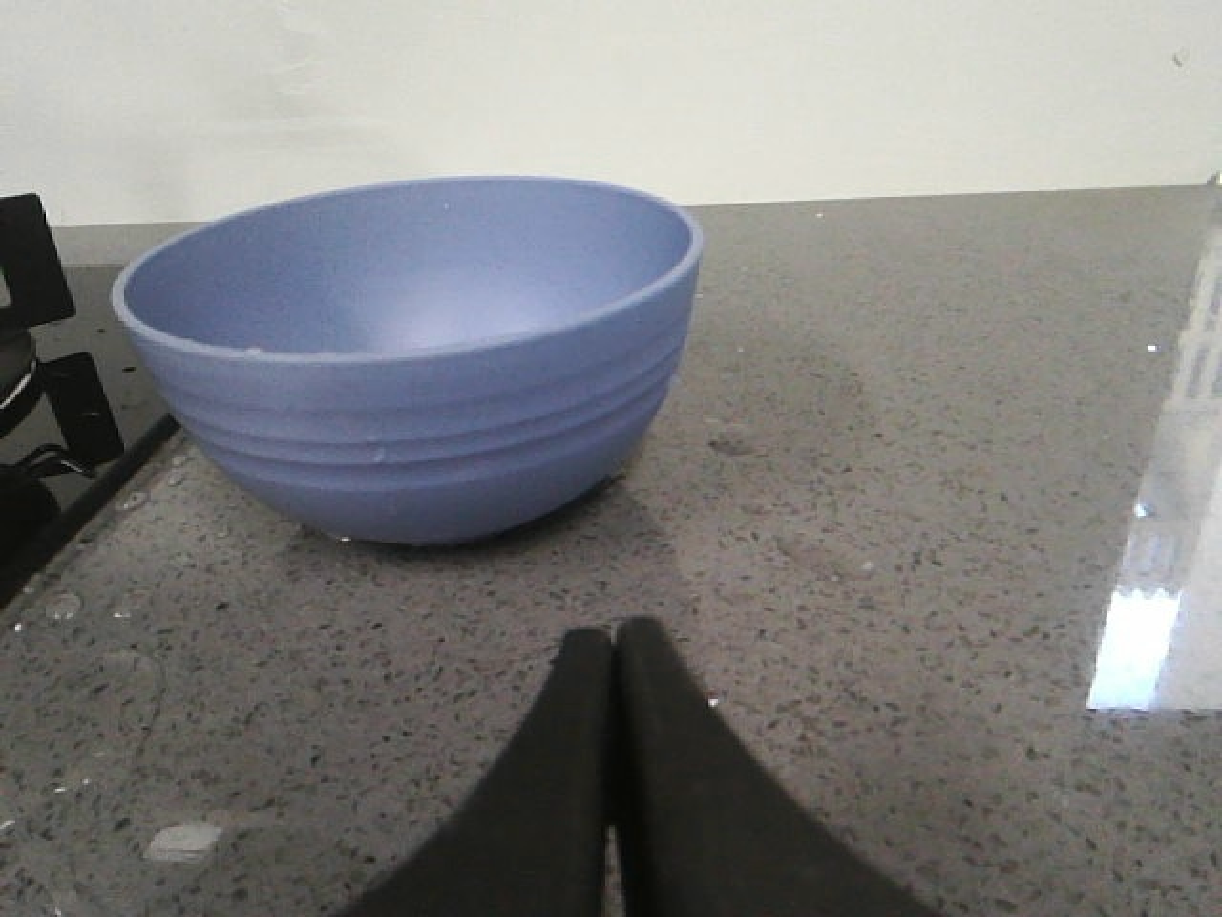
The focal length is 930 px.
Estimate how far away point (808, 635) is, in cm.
21.6
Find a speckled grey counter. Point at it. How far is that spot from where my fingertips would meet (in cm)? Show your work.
Where the fingertips would meet: pixel (623, 692), depth ~ 11.7 cm
Speckled grey counter: pixel (919, 478), depth ~ 27.3 cm
Ahead = object depth - fingertip depth = 27.3 - 11.7 = 15.6 cm
Right of the fingertips ~ 8.7 cm
Down from the fingertips ~ -2.0 cm
Distance = sqrt(ahead**2 + right**2 + down**2) = sqrt(15.6**2 + 8.7**2 + (-2.0)**2) = 18.0 cm
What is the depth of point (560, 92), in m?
0.53
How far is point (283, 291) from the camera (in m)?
0.29
